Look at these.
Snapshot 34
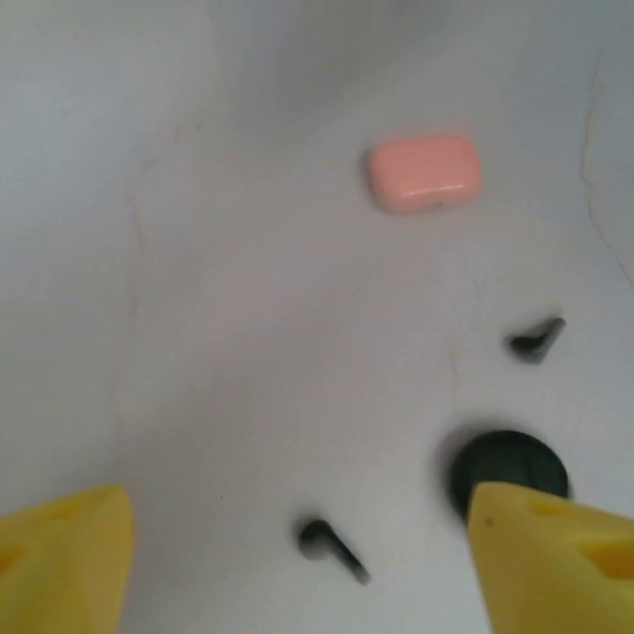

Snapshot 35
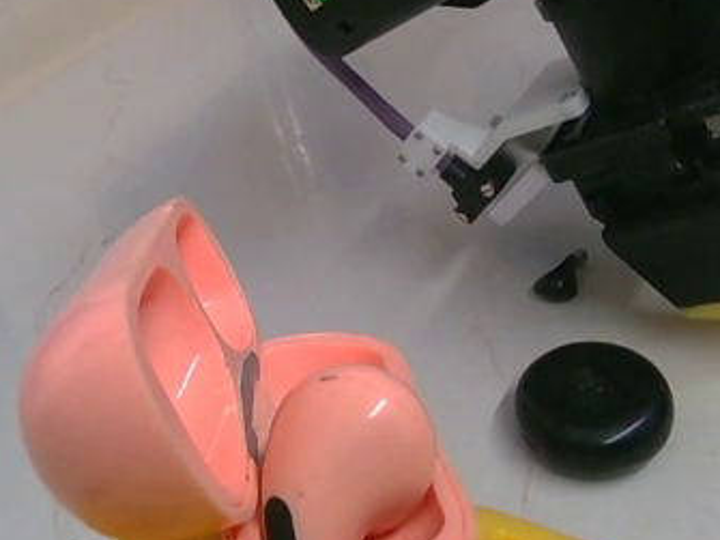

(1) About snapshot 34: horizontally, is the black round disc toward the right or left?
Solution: right
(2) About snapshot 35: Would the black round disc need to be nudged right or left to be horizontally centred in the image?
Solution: left
